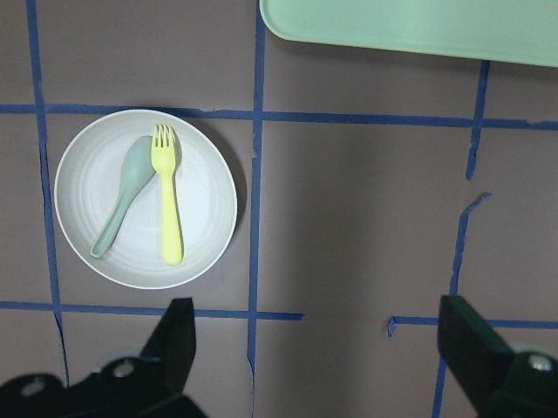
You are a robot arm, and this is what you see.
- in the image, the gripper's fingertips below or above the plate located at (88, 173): below
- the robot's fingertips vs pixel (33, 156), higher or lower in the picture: lower
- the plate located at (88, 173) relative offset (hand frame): left by 0.239 m, up by 0.014 m and forward by 0.300 m
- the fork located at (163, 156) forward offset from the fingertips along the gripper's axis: 0.286 m
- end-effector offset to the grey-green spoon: left by 0.181 m, up by 0.018 m and forward by 0.289 m
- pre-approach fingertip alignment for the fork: left by 0.149 m and up by 0.035 m
